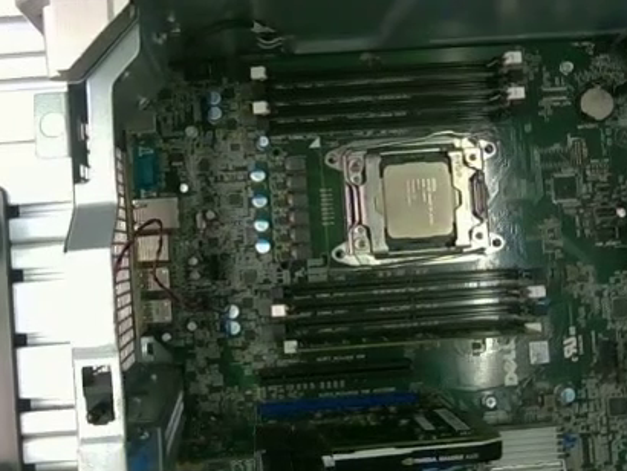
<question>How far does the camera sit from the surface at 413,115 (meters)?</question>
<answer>0.367</answer>
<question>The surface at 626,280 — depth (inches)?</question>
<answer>15.1</answer>
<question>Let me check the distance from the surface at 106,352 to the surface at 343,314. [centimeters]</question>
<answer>18.3</answer>
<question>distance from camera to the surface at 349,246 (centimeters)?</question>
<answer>35.9</answer>
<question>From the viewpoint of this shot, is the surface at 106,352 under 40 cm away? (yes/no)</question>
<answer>yes</answer>
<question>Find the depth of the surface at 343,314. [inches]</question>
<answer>14.2</answer>
